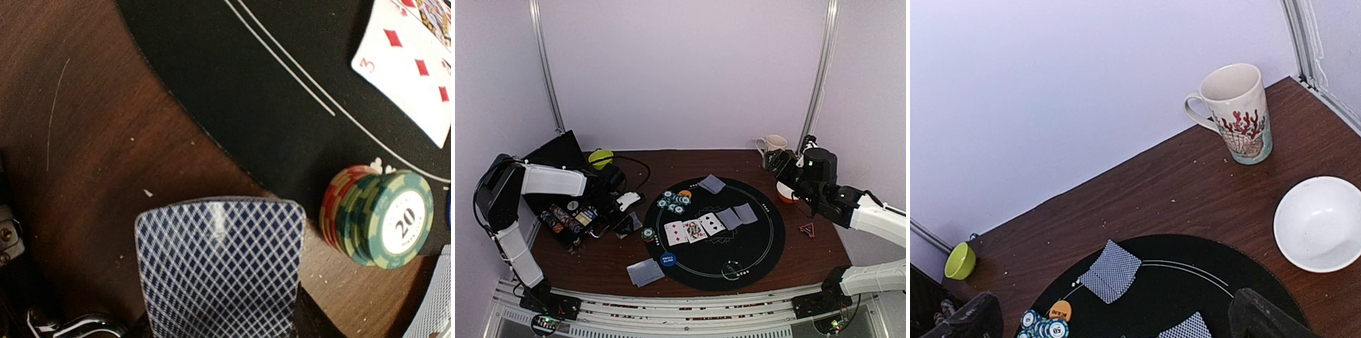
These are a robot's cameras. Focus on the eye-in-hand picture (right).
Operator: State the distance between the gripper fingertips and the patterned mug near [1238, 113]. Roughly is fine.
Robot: Approximately 31 cm
